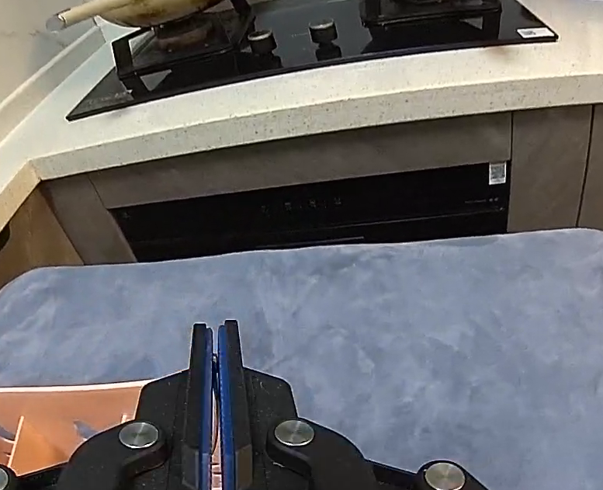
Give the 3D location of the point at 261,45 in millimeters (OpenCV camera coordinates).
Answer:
(-51, -285, 648)

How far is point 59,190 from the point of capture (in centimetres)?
66.9

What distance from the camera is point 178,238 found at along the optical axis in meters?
0.73

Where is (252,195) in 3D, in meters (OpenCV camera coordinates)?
(-0.067, -0.068, 0.659)

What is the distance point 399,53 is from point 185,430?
605 mm

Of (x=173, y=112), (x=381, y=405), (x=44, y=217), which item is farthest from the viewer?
(x=44, y=217)

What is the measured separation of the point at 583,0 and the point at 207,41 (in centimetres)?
68.3

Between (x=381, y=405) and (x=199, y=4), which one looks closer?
(x=381, y=405)

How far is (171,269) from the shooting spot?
463mm

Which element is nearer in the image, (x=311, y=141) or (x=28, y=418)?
(x=28, y=418)

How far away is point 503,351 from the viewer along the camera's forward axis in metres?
0.33

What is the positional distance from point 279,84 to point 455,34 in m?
0.26

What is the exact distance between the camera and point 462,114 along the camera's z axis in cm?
53.0

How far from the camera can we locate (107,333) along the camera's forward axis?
41.3cm

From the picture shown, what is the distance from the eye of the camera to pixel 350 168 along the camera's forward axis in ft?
2.00

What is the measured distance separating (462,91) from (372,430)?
0.39 meters

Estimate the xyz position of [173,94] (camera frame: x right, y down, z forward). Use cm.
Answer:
(-18.1, -21.8, 65.4)

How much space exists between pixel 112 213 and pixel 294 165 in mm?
303

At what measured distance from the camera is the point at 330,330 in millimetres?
377

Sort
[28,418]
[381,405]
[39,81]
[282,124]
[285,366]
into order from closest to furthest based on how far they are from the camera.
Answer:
1. [28,418]
2. [381,405]
3. [285,366]
4. [282,124]
5. [39,81]

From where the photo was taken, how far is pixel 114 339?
40.6 cm

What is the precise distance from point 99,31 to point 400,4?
0.76 m

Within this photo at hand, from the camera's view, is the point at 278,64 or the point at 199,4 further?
the point at 199,4
